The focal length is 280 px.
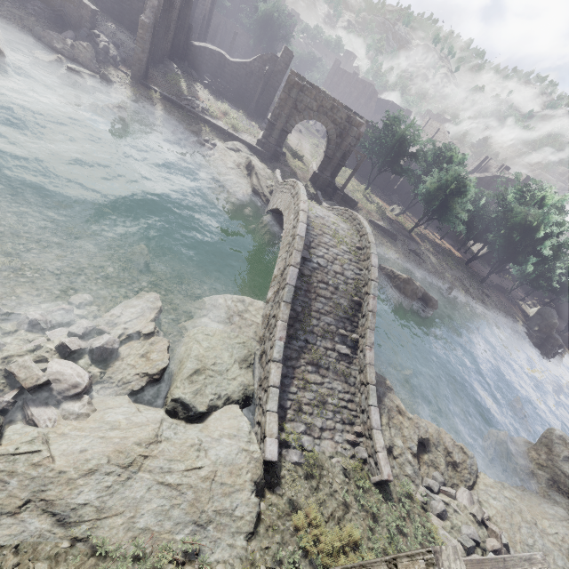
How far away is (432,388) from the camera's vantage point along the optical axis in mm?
16938

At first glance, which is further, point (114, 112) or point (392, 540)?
point (114, 112)

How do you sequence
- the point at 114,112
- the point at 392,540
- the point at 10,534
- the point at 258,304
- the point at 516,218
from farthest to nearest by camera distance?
the point at 516,218 > the point at 114,112 > the point at 258,304 > the point at 392,540 > the point at 10,534

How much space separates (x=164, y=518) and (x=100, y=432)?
2112mm

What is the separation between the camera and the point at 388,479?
8.15 metres

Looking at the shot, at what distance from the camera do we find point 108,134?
17.1m

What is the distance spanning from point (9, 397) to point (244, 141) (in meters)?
23.0

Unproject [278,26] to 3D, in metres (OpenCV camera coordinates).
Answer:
(-1.03, -46.16, 50.84)

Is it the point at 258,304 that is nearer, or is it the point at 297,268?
the point at 297,268

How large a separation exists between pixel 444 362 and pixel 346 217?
13.2 metres

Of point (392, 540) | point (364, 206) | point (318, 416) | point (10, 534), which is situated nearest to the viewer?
point (10, 534)

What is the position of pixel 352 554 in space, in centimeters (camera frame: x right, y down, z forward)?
(154, 613, 646)

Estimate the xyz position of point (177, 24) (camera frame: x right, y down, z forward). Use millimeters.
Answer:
(-9243, -22437, 24547)

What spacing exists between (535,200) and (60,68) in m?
47.6

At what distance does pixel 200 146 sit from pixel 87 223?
39.3ft

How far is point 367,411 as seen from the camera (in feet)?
31.7

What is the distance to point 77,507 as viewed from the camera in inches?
193

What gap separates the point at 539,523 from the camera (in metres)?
10.6

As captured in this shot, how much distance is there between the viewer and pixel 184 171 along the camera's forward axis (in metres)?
19.3

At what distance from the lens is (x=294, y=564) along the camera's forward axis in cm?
573

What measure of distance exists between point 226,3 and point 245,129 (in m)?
42.3

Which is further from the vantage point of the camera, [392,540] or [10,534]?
[392,540]

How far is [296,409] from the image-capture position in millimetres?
8961
